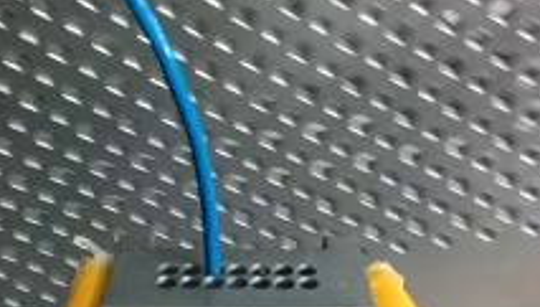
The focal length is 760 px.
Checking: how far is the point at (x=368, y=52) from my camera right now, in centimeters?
32.0 cm.
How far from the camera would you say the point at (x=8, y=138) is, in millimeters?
343 mm.
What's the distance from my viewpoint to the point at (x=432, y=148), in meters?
0.342 m.
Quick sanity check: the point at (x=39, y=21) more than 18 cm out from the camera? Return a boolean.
True
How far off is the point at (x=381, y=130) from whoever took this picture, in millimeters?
338 mm.
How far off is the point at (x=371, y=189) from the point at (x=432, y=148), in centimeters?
3.3 cm.
